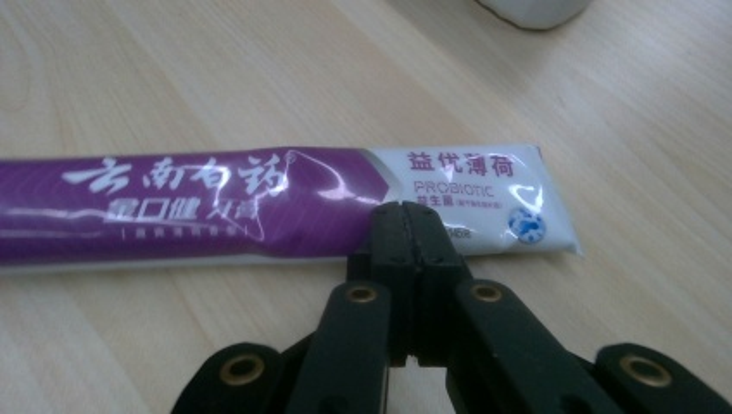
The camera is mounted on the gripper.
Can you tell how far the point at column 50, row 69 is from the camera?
14.1 centimeters.
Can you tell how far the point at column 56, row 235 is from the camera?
9.0 centimeters.
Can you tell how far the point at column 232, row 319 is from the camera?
11.2 centimeters.
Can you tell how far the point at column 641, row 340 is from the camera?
12.2 centimeters.
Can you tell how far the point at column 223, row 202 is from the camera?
10.5 centimeters.
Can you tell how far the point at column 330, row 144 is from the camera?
14.0 centimeters.
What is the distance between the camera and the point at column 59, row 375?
9.8 centimeters.
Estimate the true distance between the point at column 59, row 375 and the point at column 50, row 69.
11.2 centimeters.
